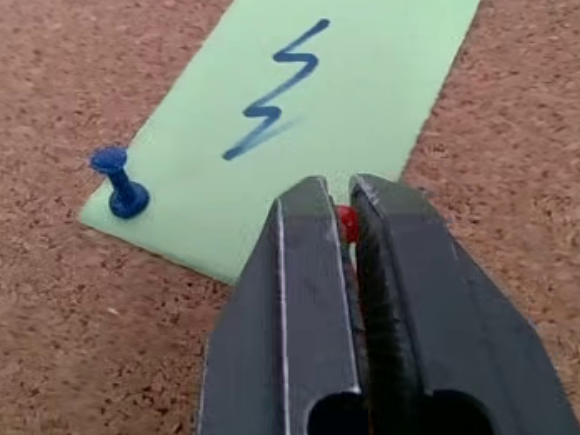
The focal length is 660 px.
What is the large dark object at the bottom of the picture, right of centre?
A gripper's jaws
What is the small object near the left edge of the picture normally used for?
Pinning paper to a board
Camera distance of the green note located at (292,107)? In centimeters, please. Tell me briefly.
I'd say 13.0 centimetres.
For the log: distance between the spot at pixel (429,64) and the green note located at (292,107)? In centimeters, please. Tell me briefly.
Estimated: 2.9 centimetres.
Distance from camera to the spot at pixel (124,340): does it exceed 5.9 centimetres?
Yes.
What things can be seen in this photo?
Gripper jaws, green paper, blue pushpin, red object, cork board
